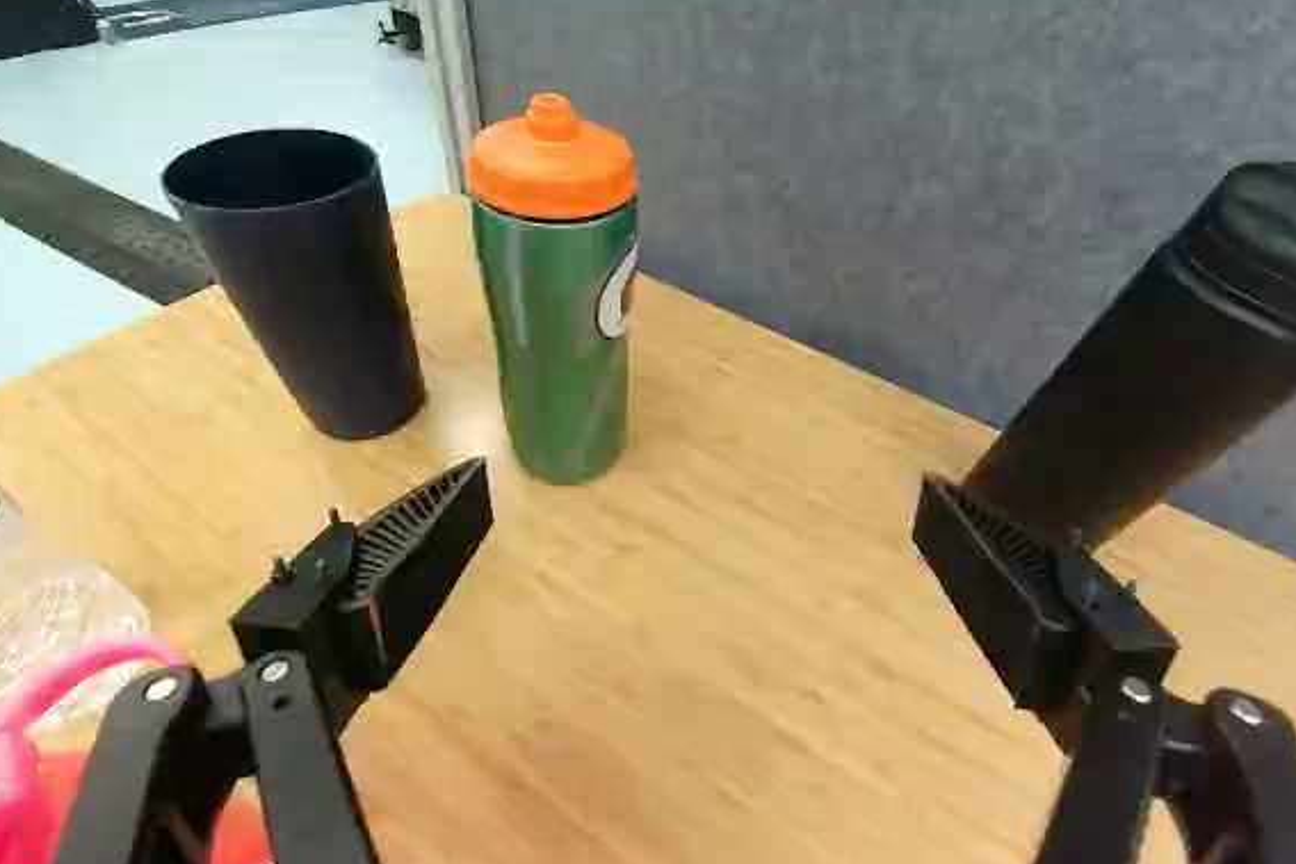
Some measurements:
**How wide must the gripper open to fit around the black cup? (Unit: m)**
Around 0.087 m, I'd say.

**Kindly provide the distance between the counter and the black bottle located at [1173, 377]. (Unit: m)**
Straight line: 0.240 m.

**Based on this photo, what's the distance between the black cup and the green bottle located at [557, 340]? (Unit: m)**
It comes to 0.125 m.

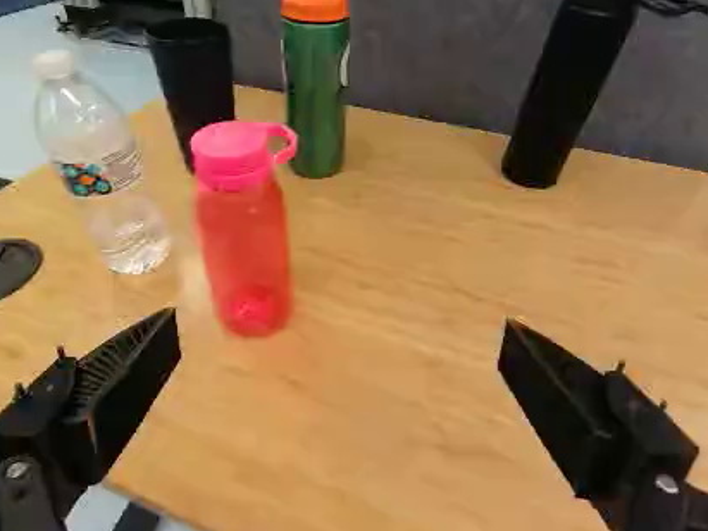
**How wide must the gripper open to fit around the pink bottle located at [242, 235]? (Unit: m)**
Around 0.062 m, I'd say.

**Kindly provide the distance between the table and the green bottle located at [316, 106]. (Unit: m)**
Straight line: 0.384 m.

